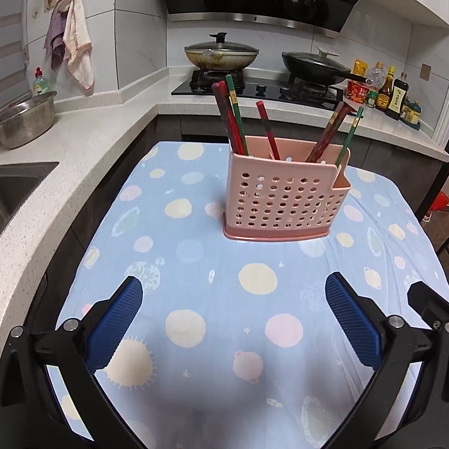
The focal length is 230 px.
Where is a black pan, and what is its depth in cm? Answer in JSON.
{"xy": [322, 70], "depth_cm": 73.6}
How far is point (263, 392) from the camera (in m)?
0.189
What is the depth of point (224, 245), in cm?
34.2
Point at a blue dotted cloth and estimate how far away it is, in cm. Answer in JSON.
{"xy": [234, 353], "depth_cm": 22.5}
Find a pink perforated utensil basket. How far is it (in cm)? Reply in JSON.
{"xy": [277, 200], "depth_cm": 30.2}
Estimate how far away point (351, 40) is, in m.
0.883
